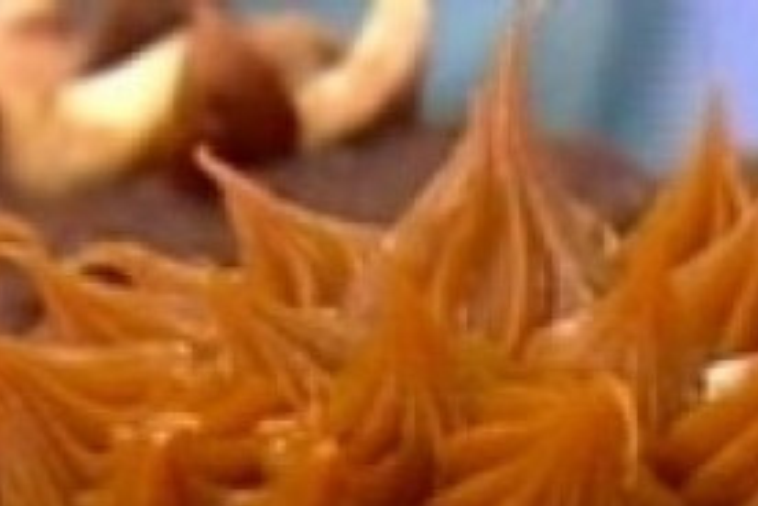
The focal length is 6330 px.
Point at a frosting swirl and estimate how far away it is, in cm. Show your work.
Pixel: (501, 221)
Edges: (509, 347), (512, 26)
Span in the image = √((512 − 509)² + (347 − 26)²) = 321 px
Real span ≈ 2.3 cm
Distance = focal length × real span ÷ span in the image = 6330 × 2.3 ÷ 321 = 45.4 cm
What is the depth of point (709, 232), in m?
0.460
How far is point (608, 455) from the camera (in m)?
0.429
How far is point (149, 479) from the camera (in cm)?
43.3
